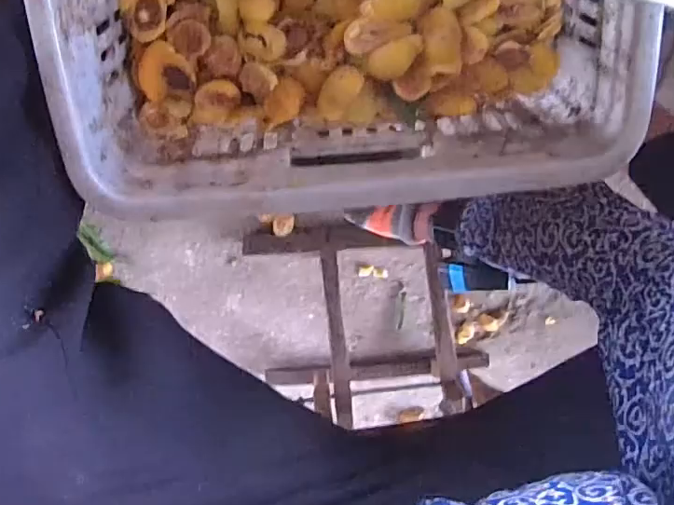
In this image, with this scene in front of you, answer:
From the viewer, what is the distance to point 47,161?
0.31 m

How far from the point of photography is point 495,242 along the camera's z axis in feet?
1.35

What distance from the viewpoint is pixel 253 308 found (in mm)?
743

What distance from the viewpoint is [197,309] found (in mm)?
735

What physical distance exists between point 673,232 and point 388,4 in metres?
0.23

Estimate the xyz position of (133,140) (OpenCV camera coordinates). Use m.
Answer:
(-0.139, -0.073, 0.370)

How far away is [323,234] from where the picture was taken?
2.152 feet

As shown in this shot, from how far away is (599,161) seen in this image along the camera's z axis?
0.33 metres

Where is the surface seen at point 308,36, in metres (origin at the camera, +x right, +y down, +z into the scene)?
(-0.019, -0.141, 0.360)

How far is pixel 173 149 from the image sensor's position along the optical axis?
376 millimetres

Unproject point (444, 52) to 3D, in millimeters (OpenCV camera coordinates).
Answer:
(72, -130, 358)

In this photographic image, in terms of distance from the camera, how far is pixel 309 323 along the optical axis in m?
0.76

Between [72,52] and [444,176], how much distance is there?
8.94 inches

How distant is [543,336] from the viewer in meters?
0.80
